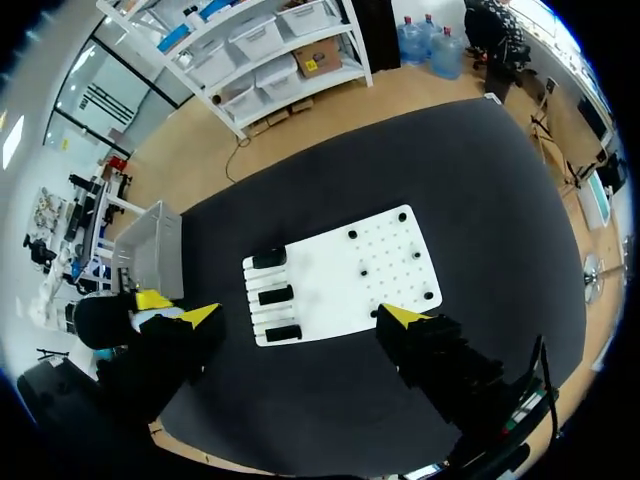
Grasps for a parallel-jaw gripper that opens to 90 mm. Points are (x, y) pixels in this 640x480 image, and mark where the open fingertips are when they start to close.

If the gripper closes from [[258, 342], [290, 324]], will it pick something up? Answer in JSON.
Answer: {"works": false, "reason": "finger_hits_object"}

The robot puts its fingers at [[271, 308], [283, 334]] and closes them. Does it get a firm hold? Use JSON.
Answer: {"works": false, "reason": "finger_hits_object"}

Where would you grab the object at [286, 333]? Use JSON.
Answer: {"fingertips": [[284, 319], [288, 345]]}

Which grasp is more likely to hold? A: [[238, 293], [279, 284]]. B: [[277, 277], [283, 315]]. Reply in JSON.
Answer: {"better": "B", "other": "slips"}

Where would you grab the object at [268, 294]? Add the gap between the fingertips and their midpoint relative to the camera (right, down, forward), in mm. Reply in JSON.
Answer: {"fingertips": [[277, 283], [283, 308]], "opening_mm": 41, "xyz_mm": [-42, 97, 318]}

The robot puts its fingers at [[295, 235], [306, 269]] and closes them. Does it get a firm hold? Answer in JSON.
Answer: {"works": false, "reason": "misses"}

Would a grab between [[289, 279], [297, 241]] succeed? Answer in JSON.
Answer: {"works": false, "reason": "slips"}

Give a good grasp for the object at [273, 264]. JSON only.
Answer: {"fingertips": [[272, 247], [276, 274]]}

